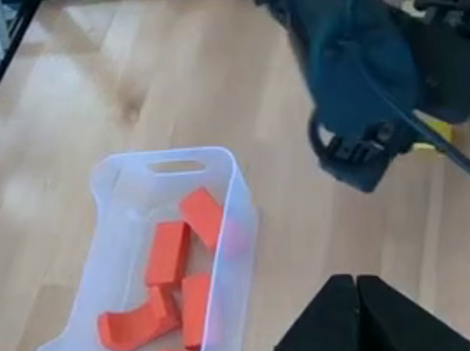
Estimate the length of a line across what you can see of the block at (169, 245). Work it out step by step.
Actual size ≈ 5.9 cm
Endpoints: (162, 284), (174, 222)
Apparent size = √((174 - 162)² + (284 - 222)²) = 63 px
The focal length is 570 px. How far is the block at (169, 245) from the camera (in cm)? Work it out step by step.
Distance from the camera = focal length × actual size / apparent size = 570 × 5.9 / 63 = 53.4 cm
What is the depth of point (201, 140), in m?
0.584
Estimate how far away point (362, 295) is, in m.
0.093
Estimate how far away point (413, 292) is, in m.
0.449
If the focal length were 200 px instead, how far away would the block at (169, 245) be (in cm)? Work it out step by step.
Distance from the camera = focal length × actual size / apparent size = 200 × 5.9 / 63 = 18.7 cm
